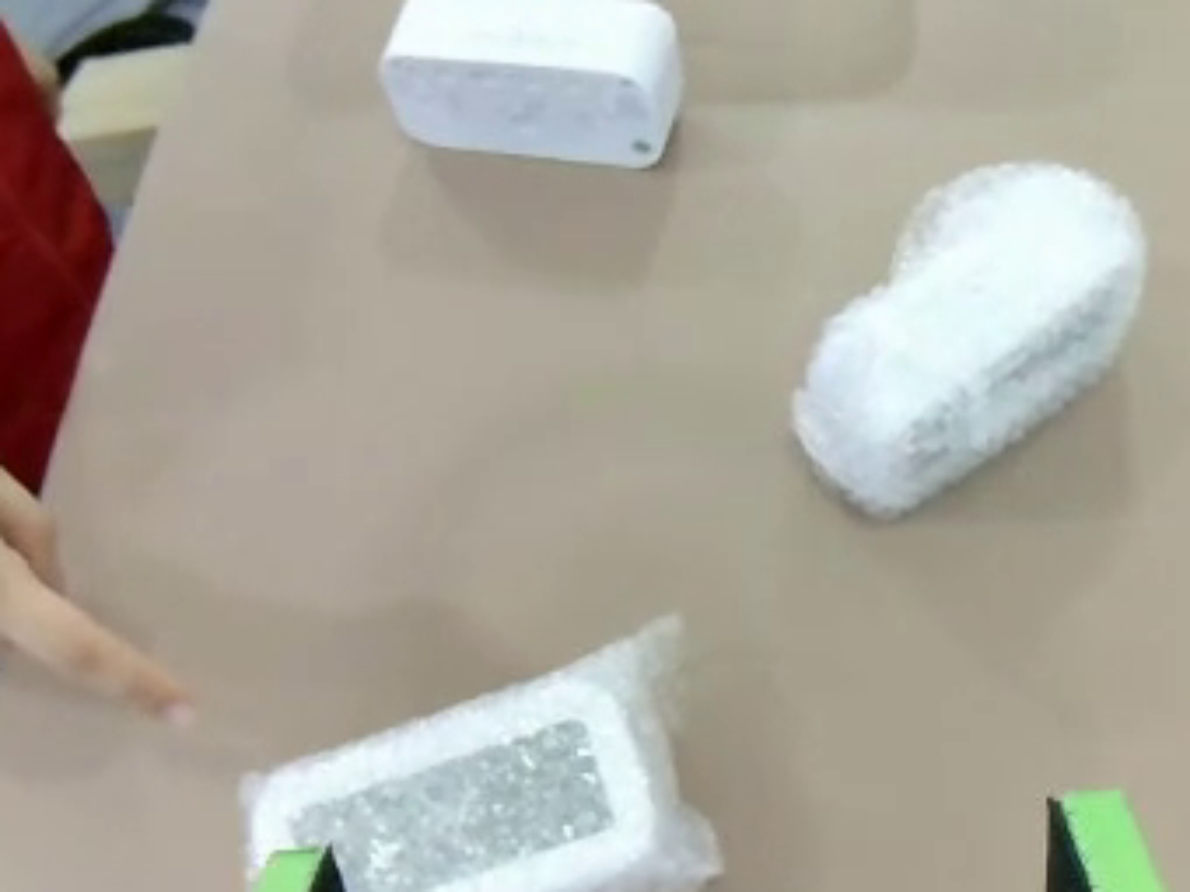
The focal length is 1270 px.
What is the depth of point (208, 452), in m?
0.552
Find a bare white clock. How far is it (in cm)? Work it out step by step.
Pixel: (537, 75)
Edges: (384, 57), (680, 90)
Apparent size = sqrt((680 - 384)^2 + (90 - 57)^2) = 298 px
Real size: about 13.9 cm
Distance from the camera = focal length * real size / apparent size = 1270 * 13.9 / 298 = 59.2 cm
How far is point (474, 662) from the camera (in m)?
0.498
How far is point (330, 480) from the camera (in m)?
0.540
